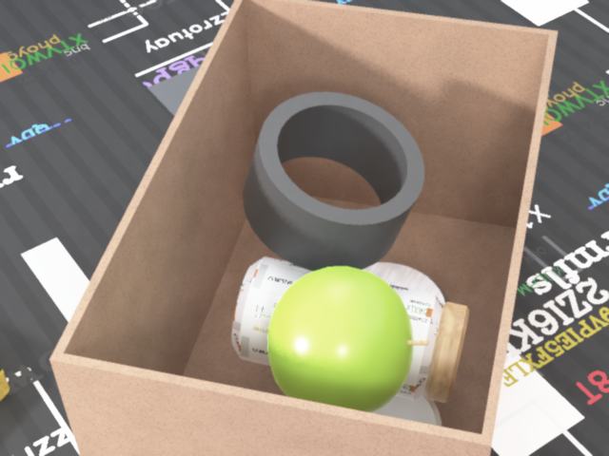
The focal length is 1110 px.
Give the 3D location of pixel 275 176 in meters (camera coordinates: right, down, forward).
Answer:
(-0.016, -0.028, 0.602)

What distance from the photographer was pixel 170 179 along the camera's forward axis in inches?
24.18

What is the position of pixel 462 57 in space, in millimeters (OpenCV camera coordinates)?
(99, -106, 690)

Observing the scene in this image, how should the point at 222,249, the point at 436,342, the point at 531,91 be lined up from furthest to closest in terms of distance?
the point at 222,249, the point at 531,91, the point at 436,342

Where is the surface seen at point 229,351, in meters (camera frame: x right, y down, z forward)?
(-0.048, 0.080, 0.712)

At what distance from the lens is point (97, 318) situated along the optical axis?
0.539 m

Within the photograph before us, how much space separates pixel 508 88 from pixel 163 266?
246 mm

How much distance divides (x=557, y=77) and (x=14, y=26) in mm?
470

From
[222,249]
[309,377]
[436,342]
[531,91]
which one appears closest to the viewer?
[309,377]

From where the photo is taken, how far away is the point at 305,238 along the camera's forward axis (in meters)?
0.609

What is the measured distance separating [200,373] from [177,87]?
0.296 metres

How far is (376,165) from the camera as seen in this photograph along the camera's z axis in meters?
0.666

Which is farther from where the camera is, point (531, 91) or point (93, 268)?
point (93, 268)

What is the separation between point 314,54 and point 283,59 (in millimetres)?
23

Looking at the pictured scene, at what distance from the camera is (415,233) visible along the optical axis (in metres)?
0.781

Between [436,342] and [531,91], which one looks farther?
[531,91]

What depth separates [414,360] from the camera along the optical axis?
60.3 cm

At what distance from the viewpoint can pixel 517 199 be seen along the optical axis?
0.763 m

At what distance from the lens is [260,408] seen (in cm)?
48.7

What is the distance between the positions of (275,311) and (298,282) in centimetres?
1.8

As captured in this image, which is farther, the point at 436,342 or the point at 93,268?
the point at 93,268

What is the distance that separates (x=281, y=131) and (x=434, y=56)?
12.7 cm

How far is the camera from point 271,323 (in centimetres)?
55.7
